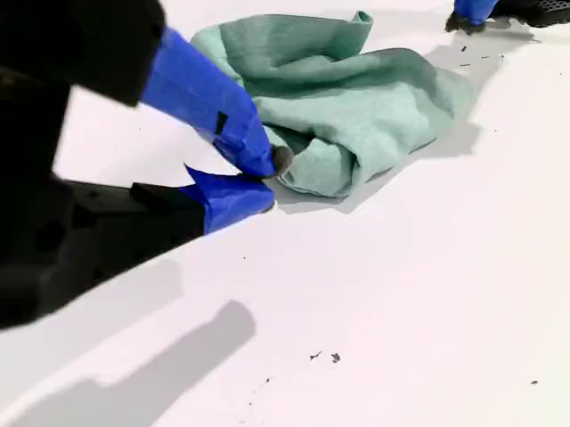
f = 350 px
Q1. How far back from the lens is point column 468, row 59? Reply in plain English.
A1. 0.218 m from the camera.

Q2. Is point column 50, row 408 more in the foreground than point column 312, row 164?
A2. Yes.

Q3. Report the depth value at point column 329, row 270. Reply in plain English.
A3. It's 0.124 m away.

Q4. dist point column 329, row 270 to point column 119, row 385? Reply in plain English.
A4. roughly 0.074 m

Q5. Find the distance between point column 334, row 394 and the camera. Reply in plain English.
A5. I'd say 0.097 m.

